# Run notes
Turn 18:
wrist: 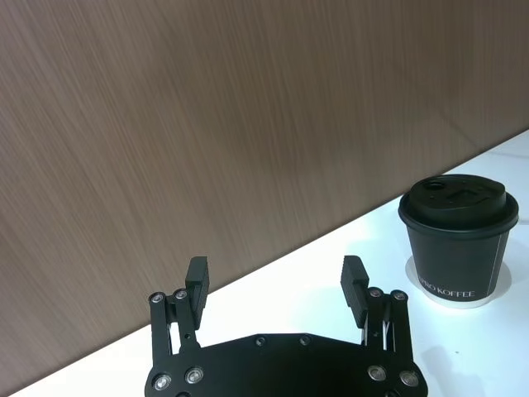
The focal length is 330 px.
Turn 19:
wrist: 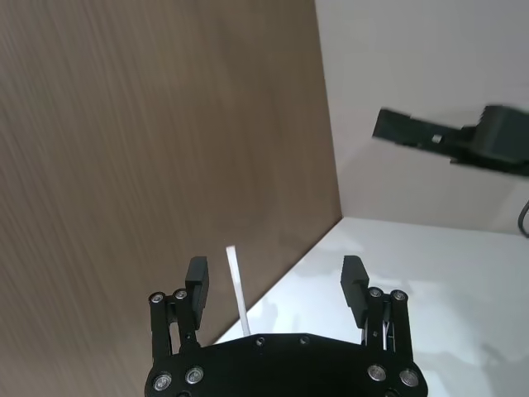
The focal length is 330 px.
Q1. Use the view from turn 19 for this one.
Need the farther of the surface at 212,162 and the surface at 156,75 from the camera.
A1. the surface at 212,162

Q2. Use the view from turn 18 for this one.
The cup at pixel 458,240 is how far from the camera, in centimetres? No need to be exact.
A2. 25 centimeters

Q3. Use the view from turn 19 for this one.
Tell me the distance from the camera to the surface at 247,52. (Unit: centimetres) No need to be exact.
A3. 50 centimeters

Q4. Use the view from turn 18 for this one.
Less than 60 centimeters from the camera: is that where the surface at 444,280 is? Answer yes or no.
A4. yes

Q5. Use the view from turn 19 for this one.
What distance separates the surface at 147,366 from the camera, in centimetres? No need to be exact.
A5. 40 centimeters

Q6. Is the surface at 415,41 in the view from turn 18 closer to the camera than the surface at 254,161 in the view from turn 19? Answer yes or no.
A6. yes

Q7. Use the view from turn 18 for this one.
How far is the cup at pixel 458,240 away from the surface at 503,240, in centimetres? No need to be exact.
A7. 4 centimeters

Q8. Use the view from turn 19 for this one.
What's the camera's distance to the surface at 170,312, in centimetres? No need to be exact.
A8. 16 centimeters

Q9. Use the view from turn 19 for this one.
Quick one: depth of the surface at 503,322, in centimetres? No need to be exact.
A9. 43 centimeters

